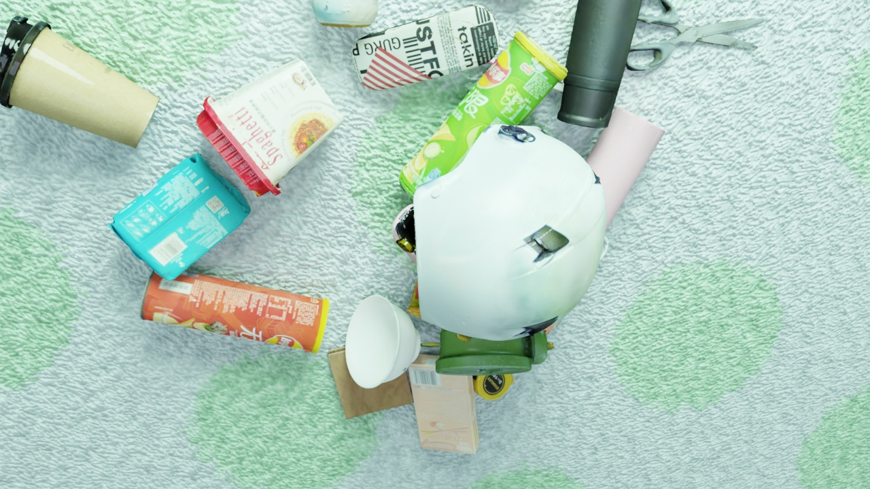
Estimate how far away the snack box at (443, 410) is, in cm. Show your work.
Endpoints: (434, 355), (448, 451)
Real size ≈ 13.9 cm
Apparent size = sqrt((448 - 434)^2 + (451 - 355)^2) = 97 px
Focal length ≈ 620 px
Depth = focal length * real size / apparent size = 620 * 13.9 / 97 = 88.8 cm
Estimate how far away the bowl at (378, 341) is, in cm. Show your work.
Endpoints: (375, 294), (374, 387)
Real size ≈ 12.1 cm
Apparent size = sqrt((375 - 374)^2 + (387 - 294)^2) = 93 px
Depth = focal length * real size / apparent size = 620 * 12.1 / 93 = 80.7 cm
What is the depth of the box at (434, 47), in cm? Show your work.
Endpoints: (355, 67), (496, 29)
Real size ≈ 15.7 cm
Apparent size = sqrt((496 - 355)^2 + (67 - 29)^2) = 146 px
Depth = focal length * real size / apparent size = 620 * 15.7 / 146 = 66.7 cm
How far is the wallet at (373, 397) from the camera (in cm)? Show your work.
Endpoints: (337, 390), (407, 374)
Real size ≈ 10.1 cm
Apparent size = sqrt((407 - 337)^2 + (390 - 374)^2) = 72 px
Depth = focal length * real size / apparent size = 620 * 10.1 / 72 = 87.0 cm
